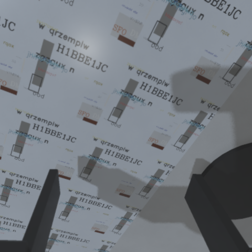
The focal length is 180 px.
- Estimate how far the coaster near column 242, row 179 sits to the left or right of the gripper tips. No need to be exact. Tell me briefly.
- From here, 0.11m to the right.
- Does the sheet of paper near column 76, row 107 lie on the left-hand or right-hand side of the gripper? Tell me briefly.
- The answer is left.
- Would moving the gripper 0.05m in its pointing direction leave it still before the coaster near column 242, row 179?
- no
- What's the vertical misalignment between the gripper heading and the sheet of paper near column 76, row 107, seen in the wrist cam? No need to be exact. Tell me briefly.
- 0.04m up relative to the gripper axis.
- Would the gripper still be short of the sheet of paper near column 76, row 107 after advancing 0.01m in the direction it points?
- yes
